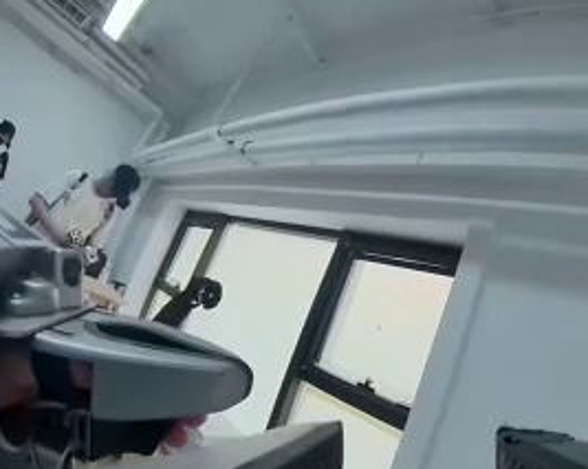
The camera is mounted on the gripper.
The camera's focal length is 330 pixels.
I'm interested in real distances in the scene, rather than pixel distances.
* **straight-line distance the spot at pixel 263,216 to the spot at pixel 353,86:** 4.1 ft
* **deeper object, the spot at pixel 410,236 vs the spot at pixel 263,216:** the spot at pixel 263,216
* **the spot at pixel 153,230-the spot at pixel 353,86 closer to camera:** the spot at pixel 353,86
